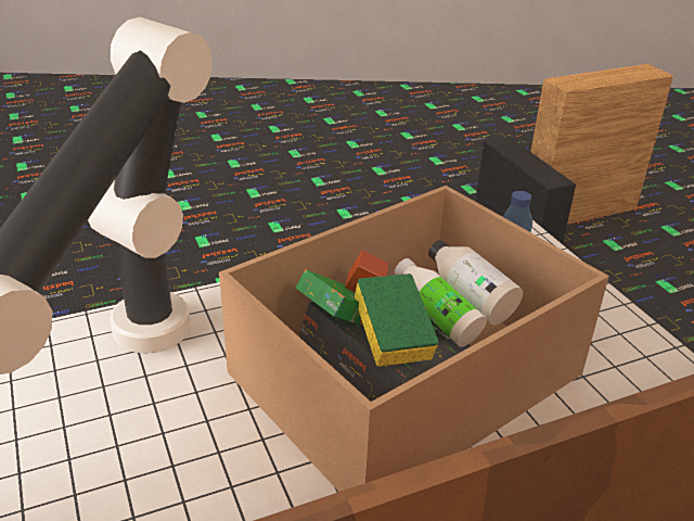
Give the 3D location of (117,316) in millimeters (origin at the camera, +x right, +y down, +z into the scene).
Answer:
(-332, 81, 1085)

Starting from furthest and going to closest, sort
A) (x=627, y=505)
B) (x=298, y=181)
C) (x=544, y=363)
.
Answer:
1. (x=298, y=181)
2. (x=544, y=363)
3. (x=627, y=505)

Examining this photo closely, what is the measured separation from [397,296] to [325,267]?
0.172 meters

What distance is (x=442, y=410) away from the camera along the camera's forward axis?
33.57 inches

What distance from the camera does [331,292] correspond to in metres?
0.929

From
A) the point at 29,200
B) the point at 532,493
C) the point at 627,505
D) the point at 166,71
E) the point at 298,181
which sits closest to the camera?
the point at 532,493

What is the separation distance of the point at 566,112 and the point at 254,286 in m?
1.734

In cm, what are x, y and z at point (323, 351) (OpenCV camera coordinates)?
(-3.0, 11.7, 97.2)

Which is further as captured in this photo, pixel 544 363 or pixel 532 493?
pixel 544 363

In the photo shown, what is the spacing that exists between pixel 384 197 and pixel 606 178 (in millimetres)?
803

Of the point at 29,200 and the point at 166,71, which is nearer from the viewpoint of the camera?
the point at 29,200

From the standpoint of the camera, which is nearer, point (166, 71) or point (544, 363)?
point (166, 71)

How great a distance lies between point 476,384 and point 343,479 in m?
0.189

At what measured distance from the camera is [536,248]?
1039 mm

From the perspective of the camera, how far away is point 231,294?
0.941 metres

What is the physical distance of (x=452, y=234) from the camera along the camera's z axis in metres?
1.171

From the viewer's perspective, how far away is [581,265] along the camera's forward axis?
38.77 inches

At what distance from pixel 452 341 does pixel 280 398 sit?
0.247 meters

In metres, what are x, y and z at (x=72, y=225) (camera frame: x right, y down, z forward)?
(-0.282, -0.036, 0.768)

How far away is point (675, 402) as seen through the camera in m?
0.597

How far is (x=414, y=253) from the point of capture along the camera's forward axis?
3.855 ft

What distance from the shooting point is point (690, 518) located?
731mm

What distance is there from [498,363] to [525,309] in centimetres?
23.4
